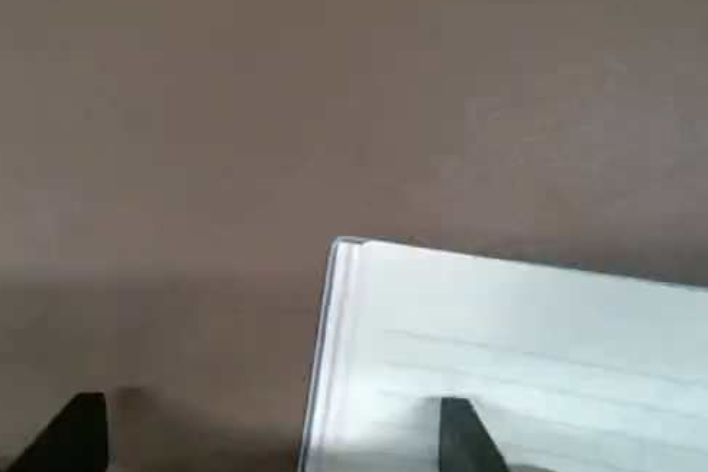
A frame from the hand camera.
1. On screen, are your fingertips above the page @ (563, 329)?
no
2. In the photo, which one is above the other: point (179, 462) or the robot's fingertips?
the robot's fingertips
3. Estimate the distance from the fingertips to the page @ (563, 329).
7.9 centimetres
